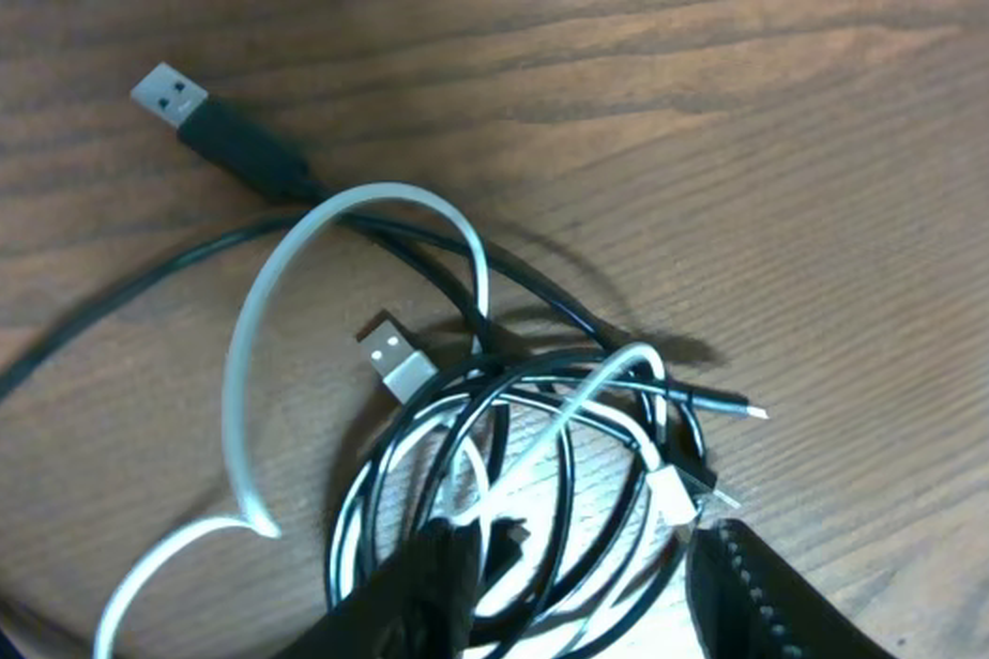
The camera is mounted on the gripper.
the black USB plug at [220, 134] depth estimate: 6.1 inches
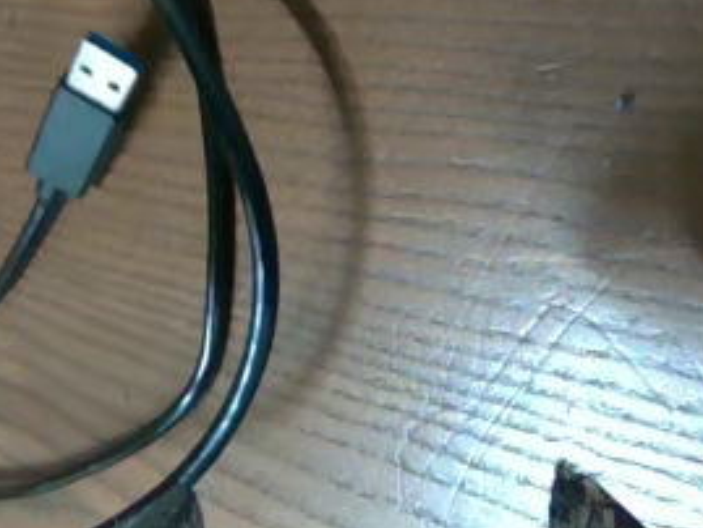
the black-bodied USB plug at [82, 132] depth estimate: 6.8 inches
